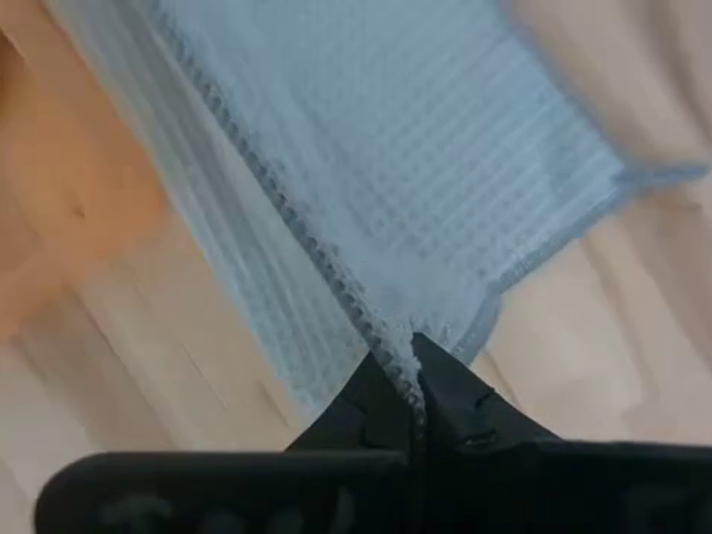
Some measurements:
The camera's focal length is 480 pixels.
Estimate the distance from the camera to the point at (x=570, y=318). In mm, please. Tell me briefly. Answer: Somewhere near 215 millimetres.
depth from camera for the tray at (x=48, y=223)
In mm, please. Tell me briefly. Answer: About 221 millimetres.
From where this photo was taken, how far away is the point at (x=257, y=448) (mm)? Tell me briefly. Answer: Somewhere near 225 millimetres.
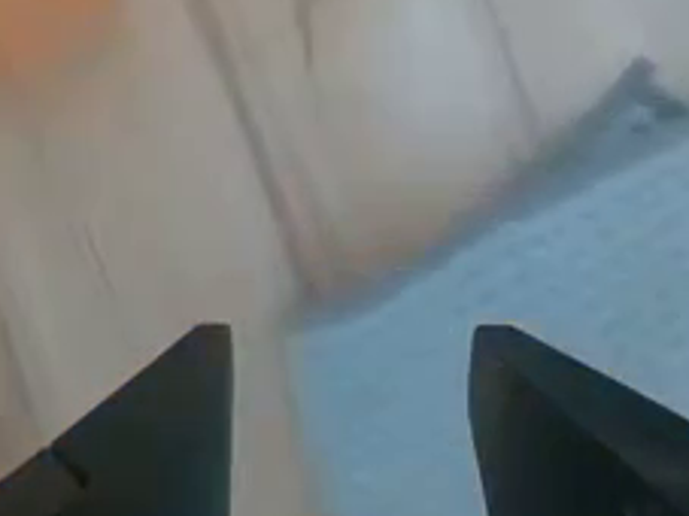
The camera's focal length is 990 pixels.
Estimate the distance from the camera to the pale towel at (x=617, y=338). In mm, please. Tell me briefly. Answer: Somewhere near 234 millimetres.
depth from camera for the point at (x=244, y=256)
In mm, please. Tell me briefly. Answer: About 257 millimetres.
From where this photo was taken, how far away is the point at (x=517, y=259) (mm)? Tell me briefly. Answer: Somewhere near 243 millimetres.
